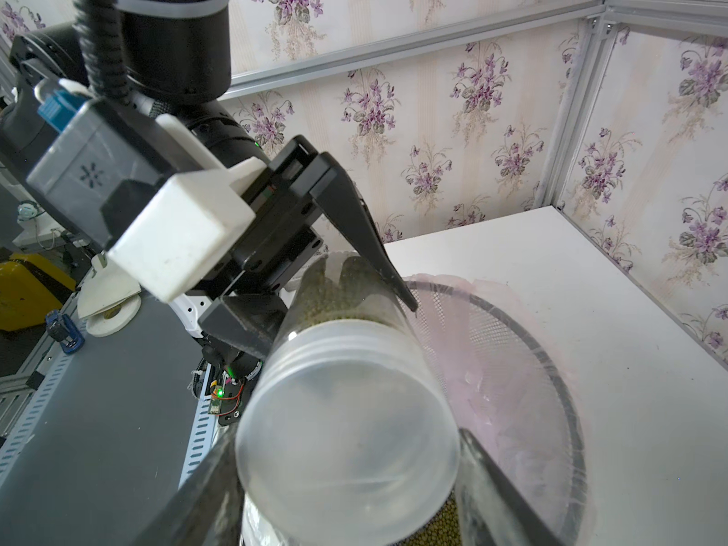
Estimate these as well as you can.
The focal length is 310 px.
**Tell me the distance between the camera and the whitish lid at pixel (349, 426).**
8.5 centimetres.

**Tell me the distance between the camera and the spot at (315, 442).**
8.4 centimetres.

**Tell me the distance between the camera and the spot at (620, 79).**
59.7 centimetres.

